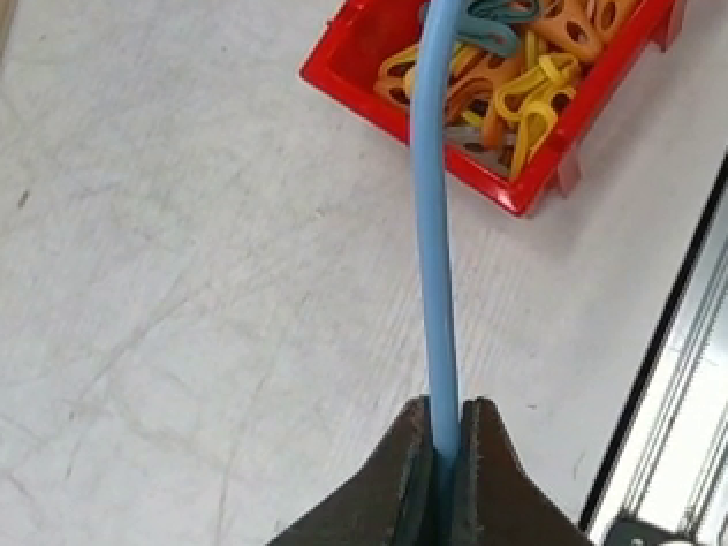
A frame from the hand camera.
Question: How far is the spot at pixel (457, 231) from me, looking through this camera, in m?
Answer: Around 0.461 meters

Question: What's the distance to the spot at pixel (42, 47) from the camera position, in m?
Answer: Around 0.535 meters

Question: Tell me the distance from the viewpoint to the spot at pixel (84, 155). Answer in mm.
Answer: Around 521 millimeters

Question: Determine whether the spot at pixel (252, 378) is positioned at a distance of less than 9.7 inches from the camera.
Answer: No

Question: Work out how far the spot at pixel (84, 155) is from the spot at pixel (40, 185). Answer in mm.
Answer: Around 30 millimeters

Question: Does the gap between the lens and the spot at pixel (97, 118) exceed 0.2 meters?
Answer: Yes

